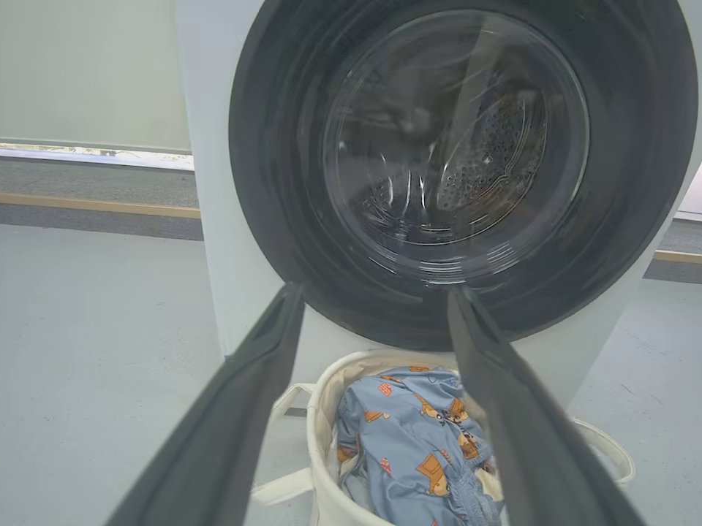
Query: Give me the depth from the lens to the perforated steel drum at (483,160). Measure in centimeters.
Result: 43.3 centimetres.
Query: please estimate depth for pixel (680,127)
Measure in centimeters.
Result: 32.3 centimetres.
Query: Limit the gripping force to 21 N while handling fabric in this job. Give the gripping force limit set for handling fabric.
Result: The gripping force limit is 21 N.
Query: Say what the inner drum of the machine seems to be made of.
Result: It seems to be made of metal with small holes in it.
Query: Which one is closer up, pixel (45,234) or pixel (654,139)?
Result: Pixel (654,139).
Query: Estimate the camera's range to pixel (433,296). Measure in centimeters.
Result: 47.6 centimetres.
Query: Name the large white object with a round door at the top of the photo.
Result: A front-loading washing machine or dryer
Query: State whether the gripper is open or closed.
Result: The gripper is open, with a wide gap between its two fingers.
